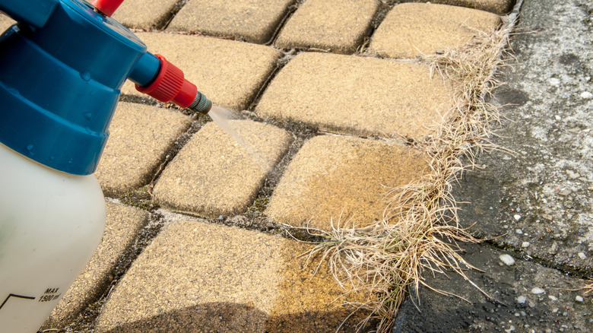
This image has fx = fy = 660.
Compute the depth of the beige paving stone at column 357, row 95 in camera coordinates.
roughly 57.2cm
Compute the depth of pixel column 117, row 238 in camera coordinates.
roughly 47.7cm
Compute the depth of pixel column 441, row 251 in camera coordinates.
roughly 44.5cm
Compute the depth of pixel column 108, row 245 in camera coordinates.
roughly 47.2cm
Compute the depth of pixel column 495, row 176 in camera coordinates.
roughly 49.0cm
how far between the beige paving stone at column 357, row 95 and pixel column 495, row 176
roughly 14.2cm
